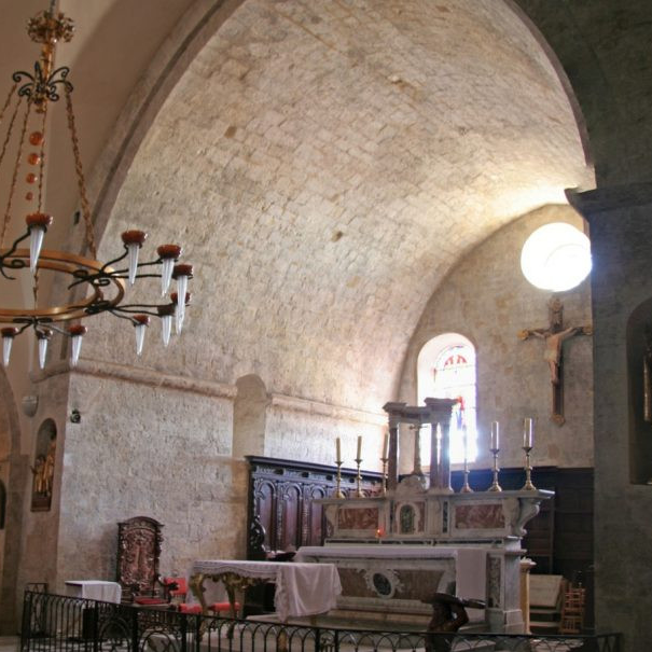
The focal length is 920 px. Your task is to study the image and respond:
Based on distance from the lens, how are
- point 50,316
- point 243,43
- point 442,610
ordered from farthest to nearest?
point 243,43
point 50,316
point 442,610

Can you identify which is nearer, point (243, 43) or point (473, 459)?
point (243, 43)

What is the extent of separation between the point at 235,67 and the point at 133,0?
1.59 meters

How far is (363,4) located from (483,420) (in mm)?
8191

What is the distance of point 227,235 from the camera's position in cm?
1416

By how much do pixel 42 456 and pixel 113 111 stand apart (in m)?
5.10

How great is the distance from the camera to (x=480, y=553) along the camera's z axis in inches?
379

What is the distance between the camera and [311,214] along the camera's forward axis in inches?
587

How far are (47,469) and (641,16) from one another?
10.0 meters

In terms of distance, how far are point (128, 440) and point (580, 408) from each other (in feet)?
24.4

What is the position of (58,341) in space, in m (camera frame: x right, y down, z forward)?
(-3.95, 0.23, 13.67)

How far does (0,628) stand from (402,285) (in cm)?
888

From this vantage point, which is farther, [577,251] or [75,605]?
[577,251]

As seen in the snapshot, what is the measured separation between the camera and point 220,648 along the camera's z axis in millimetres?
8243

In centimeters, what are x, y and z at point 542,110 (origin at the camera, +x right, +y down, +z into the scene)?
(297, -295, 1250)

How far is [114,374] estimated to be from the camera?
13381 mm

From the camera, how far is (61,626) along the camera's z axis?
1107cm

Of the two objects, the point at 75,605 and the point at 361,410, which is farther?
the point at 361,410

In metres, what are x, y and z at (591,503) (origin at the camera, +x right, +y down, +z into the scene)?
(4.22, 2.83, 14.40)

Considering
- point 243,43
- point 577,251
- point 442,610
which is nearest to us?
point 442,610

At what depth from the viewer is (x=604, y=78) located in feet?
22.9

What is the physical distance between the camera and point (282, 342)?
1567cm

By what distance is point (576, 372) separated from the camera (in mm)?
15604
